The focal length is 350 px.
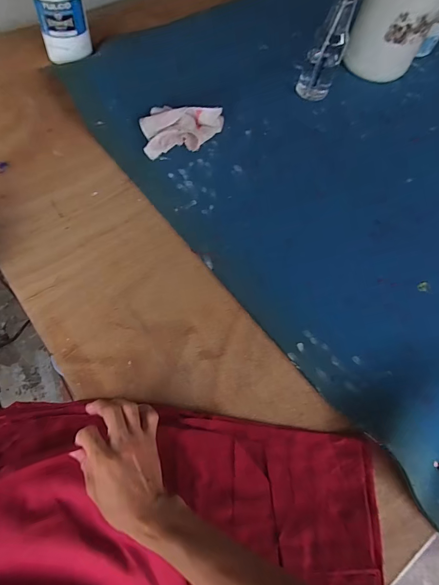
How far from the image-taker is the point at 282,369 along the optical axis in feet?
1.649

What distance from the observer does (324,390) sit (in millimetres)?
487

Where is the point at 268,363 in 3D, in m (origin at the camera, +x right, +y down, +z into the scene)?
(0.069, 0.102, 0.504)

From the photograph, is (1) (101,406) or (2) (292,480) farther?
(2) (292,480)

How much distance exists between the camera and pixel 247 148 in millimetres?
697

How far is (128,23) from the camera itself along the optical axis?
0.867 m

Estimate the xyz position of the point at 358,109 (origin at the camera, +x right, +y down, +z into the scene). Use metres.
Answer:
(0.298, -0.396, 0.796)

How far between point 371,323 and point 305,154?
358mm

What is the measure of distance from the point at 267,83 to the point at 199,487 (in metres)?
0.784

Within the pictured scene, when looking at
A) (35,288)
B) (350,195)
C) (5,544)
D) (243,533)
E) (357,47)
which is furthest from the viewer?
(357,47)

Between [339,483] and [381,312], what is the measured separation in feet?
0.863

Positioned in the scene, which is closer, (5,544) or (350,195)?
(5,544)

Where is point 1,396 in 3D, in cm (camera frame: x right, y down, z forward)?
(-79.8, 38.0, 119.6)

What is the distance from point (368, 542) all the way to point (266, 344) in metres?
0.261

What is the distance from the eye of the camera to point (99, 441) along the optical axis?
35.3 cm

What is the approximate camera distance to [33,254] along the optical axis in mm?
521

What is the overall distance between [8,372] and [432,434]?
133.4cm

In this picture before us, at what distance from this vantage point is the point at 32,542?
0.345m

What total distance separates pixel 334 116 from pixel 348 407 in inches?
23.91

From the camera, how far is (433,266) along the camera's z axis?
0.611m

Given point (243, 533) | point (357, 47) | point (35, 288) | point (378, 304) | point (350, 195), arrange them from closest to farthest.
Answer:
point (243, 533), point (35, 288), point (378, 304), point (350, 195), point (357, 47)

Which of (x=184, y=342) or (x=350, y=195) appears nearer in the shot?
(x=184, y=342)

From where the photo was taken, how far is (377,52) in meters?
0.789
